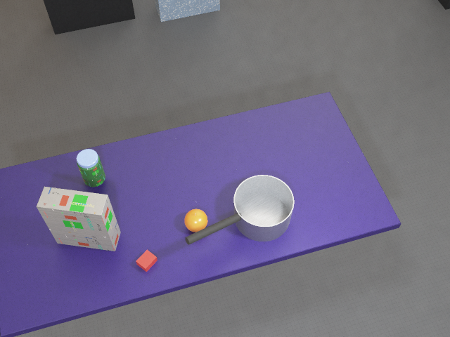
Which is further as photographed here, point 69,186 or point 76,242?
point 69,186

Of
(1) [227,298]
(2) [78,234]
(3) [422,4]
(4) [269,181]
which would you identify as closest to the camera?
(2) [78,234]

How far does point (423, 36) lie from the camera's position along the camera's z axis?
332.4cm

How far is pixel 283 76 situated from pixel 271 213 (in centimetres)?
167.3

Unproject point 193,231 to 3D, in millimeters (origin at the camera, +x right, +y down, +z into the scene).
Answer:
(-91, 180, 1562)

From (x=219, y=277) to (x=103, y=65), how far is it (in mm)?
2012

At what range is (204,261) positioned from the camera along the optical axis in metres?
1.54

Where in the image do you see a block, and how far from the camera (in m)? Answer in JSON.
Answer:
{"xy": [146, 260], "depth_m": 1.516}

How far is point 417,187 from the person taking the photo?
8.926 ft

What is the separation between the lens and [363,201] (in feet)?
5.40

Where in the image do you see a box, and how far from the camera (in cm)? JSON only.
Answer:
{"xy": [79, 218], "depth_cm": 141.4}

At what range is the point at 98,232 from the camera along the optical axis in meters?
1.46

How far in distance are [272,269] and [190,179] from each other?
949 millimetres

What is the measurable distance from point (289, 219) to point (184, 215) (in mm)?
311

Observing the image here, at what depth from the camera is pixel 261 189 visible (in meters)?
1.65

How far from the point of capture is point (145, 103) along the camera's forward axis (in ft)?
9.94

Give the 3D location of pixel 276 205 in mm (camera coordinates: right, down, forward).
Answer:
(154, 110, 1634)

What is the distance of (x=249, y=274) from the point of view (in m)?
2.46

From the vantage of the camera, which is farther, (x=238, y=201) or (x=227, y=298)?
(x=227, y=298)
